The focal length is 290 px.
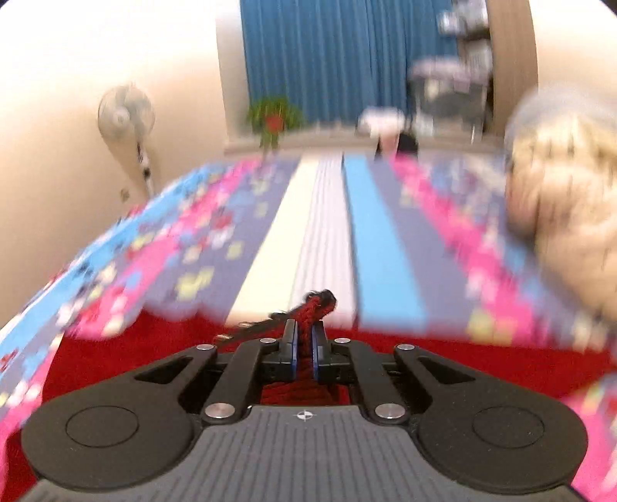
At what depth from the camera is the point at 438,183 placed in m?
0.979

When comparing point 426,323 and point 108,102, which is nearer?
point 426,323

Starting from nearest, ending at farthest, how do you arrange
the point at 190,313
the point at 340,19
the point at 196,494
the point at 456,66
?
the point at 196,494 → the point at 190,313 → the point at 456,66 → the point at 340,19

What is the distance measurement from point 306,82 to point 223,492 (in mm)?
2523

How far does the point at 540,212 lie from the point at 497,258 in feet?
0.472

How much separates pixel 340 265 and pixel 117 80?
2160mm

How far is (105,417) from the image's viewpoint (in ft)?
0.149

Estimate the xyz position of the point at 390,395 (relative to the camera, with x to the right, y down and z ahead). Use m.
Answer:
(0.020, 0.033, 0.062)

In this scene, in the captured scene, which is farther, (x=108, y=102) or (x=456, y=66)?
(x=456, y=66)

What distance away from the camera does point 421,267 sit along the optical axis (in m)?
0.522

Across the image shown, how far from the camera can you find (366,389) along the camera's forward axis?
0.066 meters

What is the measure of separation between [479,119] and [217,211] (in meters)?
1.827

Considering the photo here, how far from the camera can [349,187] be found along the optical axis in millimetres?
948

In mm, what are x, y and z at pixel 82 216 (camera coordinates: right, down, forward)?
(-1381, -260, 1383)

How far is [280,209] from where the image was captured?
0.808 metres

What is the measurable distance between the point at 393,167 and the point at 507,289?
0.864m

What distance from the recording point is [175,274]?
550 millimetres

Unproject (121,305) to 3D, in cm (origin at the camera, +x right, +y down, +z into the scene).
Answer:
(-35.2, 8.9, 46.8)

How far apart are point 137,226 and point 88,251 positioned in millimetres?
187

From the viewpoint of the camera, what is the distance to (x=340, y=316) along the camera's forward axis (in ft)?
1.380

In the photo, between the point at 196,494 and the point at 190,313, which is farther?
the point at 190,313

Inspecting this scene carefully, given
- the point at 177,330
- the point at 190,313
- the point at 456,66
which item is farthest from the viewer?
the point at 456,66

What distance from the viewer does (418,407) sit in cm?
6.5
